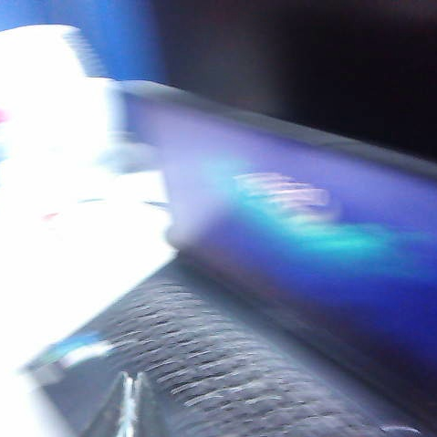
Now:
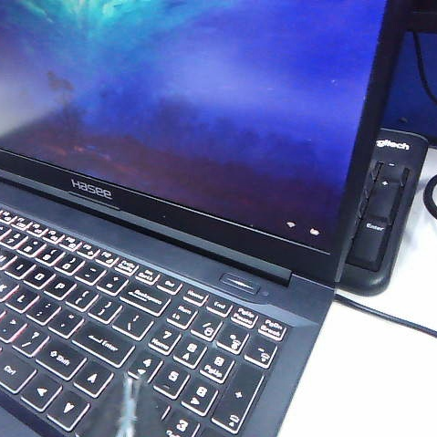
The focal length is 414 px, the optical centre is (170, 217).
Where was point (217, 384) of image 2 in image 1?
out of view
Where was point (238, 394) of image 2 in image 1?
out of view
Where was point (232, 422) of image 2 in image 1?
out of view
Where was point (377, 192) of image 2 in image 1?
out of view
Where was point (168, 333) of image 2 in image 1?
out of view
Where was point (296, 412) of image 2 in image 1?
out of view
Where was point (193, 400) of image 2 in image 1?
out of view
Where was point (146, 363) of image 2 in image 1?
out of view
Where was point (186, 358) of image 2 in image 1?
out of view
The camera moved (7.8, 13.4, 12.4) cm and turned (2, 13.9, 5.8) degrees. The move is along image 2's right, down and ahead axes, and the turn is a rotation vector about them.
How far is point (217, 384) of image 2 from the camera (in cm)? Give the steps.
In image 1: out of view, so can't triangulate
Estimated depth ≈ 20.5 cm
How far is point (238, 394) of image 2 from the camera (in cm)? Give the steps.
In image 1: out of view, so can't triangulate
Estimated depth ≈ 20.0 cm
